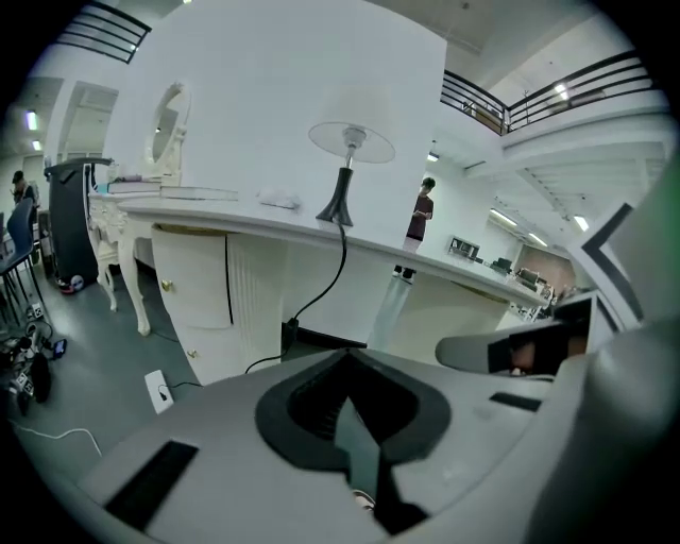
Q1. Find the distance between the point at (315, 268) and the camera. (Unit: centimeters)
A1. about 79.3 cm

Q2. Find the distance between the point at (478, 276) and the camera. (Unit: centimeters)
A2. about 21.3 cm

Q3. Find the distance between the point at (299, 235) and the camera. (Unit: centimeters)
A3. about 22.2 cm

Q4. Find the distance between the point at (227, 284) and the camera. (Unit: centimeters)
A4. about 30.8 cm

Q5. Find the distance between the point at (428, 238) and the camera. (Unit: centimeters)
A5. about 329.9 cm

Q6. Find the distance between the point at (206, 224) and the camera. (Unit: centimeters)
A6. about 18.8 cm

